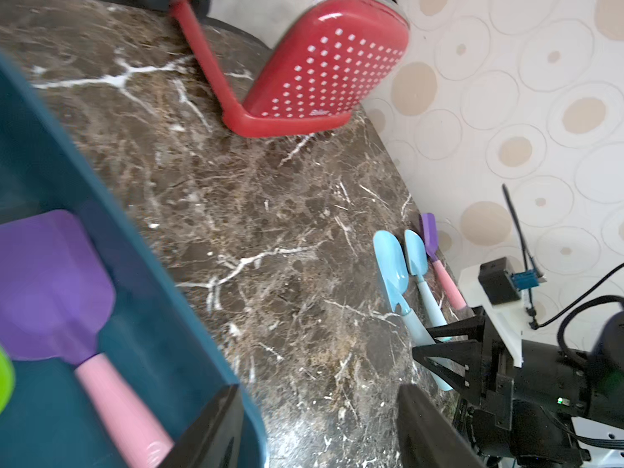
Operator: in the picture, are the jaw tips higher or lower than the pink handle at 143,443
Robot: higher
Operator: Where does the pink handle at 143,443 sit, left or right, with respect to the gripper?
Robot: left
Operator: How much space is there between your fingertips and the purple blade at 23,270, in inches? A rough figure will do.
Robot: approx. 8 in
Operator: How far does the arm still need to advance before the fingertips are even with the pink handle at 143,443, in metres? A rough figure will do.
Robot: approx. 0.05 m
